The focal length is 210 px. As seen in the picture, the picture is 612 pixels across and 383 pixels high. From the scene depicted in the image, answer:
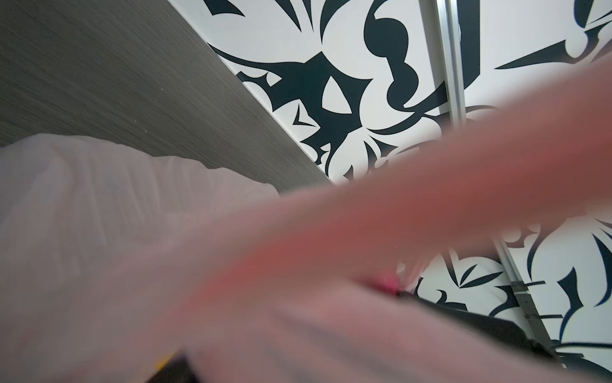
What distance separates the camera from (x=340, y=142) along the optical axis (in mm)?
667

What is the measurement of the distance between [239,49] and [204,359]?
20.42 inches

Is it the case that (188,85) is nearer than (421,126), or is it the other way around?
(188,85)

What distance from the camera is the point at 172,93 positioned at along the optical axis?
32.2cm

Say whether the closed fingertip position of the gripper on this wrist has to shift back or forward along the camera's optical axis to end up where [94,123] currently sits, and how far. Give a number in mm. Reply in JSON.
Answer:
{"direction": "forward", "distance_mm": 139}

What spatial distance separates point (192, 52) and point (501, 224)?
1.540 ft

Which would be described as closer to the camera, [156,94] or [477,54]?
[156,94]

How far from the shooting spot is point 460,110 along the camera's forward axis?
1.730ft

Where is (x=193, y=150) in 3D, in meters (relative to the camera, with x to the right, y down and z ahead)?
(-0.185, -0.047, 0.329)

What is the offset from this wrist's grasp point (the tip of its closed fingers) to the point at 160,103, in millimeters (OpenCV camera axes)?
(-217, -156, 209)

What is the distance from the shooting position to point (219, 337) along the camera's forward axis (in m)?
0.07

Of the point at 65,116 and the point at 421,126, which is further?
the point at 421,126

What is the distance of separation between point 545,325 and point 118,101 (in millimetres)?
1029

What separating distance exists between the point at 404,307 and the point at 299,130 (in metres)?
0.59

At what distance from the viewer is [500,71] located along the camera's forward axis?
0.48 m

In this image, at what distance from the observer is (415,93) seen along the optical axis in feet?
1.75

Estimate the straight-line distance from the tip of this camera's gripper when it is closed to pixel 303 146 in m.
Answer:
0.60

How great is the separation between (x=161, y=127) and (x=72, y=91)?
0.09 m

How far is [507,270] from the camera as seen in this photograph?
668 mm

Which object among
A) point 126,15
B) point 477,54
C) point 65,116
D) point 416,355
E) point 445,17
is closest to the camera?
point 416,355

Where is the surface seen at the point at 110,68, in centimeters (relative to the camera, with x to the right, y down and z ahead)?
(-24.9, -13.0, 26.0)

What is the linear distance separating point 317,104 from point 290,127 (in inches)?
4.04

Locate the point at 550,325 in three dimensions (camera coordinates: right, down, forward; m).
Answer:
(0.637, 0.361, 0.575)

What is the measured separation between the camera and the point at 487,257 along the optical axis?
0.72 metres

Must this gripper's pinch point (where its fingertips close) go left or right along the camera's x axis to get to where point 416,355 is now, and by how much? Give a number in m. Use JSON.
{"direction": "right", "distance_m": 0.033}

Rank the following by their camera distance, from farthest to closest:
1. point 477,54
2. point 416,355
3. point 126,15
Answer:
point 477,54 → point 126,15 → point 416,355

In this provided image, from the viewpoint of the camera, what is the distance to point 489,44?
17.25 inches
